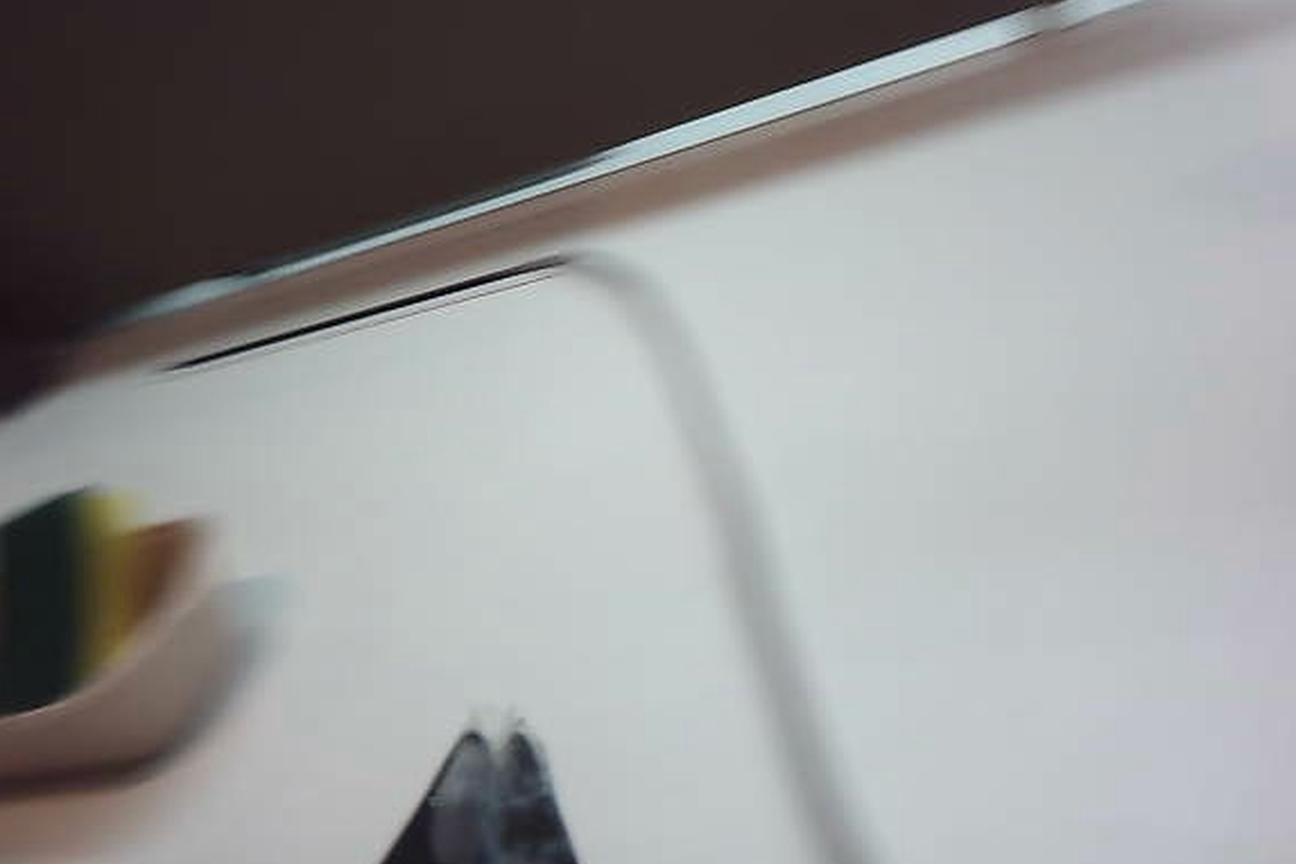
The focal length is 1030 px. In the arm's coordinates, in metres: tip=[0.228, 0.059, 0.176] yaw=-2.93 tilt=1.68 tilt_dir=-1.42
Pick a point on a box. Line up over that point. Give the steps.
Box: pixel (96, 686)
Going straight down, the gripper lands: below the picture
Error right in the picture ≈ -0.242 m
Error up in the picture ≈ 0.217 m
Picture right, in the arm's axes = (cos(yaw), sin(yaw)) = (cos(-2.93), sin(-2.93)) = (-0.978, -0.210)
Picture up, in the arm's axes = (-sin(yaw), cos(yaw)) = (0.210, -0.978)
Move = error right × picture right + error up × picture up = -0.242 × (-0.978, -0.210) + 0.217 × (0.210, -0.978) = (0.282, -0.161) m
New position = tip + move = (0.228, 0.059) + (0.282, -0.161) = (0.510, -0.102) m
Length of the move = √(0.282² + (-0.161)²) = 0.325 m
Lined up before the move (within 0.02 m)? 0.325 ≥ 0.02, so no
